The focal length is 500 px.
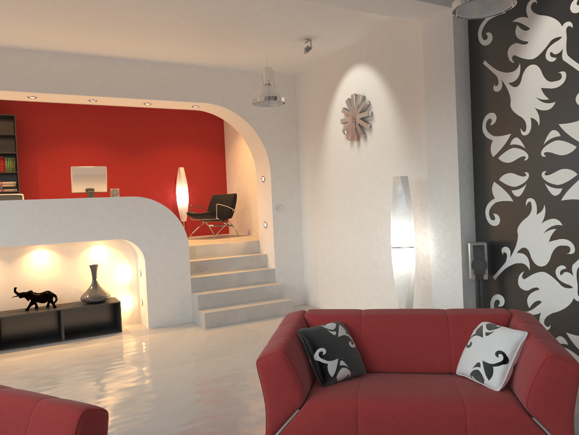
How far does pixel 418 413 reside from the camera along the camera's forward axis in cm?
279

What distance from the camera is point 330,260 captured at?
7.07 meters

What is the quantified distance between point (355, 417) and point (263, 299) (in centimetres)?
432

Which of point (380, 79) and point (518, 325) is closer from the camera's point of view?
point (518, 325)

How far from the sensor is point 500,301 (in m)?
4.61

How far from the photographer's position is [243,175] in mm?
9536

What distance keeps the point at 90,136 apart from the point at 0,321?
13.1 feet

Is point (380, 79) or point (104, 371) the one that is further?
point (380, 79)

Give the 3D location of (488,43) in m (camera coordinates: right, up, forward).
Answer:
(1.82, 1.58, 4.58)

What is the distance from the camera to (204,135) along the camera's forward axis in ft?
33.1

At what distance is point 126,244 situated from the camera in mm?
6885

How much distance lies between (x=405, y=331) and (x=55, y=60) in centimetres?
519

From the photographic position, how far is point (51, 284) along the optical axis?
6437 millimetres

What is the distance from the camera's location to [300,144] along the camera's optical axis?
7.63m

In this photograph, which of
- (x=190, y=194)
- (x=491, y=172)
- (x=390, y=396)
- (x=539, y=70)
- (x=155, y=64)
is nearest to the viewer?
(x=390, y=396)

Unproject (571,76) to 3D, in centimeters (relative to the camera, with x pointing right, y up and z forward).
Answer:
(221, 110, 393)

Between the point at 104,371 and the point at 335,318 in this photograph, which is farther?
the point at 104,371

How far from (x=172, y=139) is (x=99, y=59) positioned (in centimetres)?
351

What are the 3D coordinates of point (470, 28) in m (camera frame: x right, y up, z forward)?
(1.72, 1.79, 4.75)

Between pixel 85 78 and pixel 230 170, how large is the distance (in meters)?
4.20

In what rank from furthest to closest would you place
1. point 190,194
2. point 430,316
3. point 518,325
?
point 190,194 > point 430,316 > point 518,325

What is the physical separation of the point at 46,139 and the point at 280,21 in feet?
17.5

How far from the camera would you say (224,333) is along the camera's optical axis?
616 cm
